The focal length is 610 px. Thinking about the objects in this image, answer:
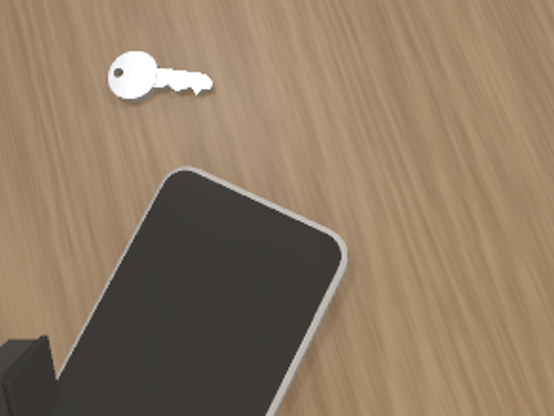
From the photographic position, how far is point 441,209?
0.673ft

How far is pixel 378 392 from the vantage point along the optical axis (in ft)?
0.639

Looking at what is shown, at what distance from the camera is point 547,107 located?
207 millimetres

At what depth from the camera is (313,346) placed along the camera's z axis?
20.3cm

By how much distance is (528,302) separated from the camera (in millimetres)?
192

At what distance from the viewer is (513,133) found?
8.14 inches

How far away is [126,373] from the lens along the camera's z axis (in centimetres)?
20.5

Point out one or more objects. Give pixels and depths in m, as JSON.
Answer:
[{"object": "key", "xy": [150, 78], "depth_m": 0.237}]
